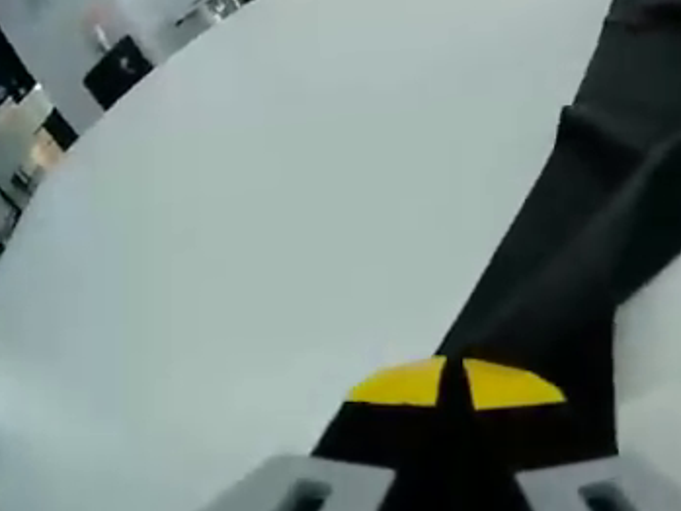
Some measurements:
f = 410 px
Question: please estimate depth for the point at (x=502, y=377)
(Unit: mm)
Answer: 99 mm

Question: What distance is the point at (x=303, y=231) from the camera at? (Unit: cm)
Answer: 23.7 cm

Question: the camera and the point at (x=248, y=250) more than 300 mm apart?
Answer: No

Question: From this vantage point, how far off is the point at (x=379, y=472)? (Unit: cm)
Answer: 6.9 cm

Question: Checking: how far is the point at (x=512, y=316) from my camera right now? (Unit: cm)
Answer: 13.3 cm

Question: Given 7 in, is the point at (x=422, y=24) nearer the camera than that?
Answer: No

